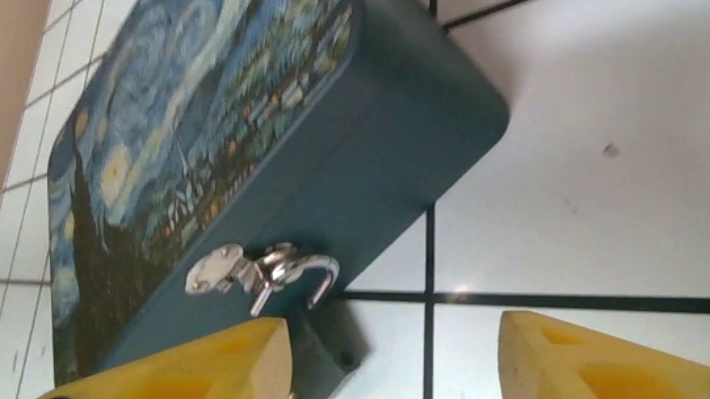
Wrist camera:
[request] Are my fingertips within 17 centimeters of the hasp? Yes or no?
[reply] Yes.
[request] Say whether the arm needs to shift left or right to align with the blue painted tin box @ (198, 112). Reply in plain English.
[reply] Going by the photo, left.
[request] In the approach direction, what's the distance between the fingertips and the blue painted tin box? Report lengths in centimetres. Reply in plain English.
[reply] 7.4 centimeters ahead.
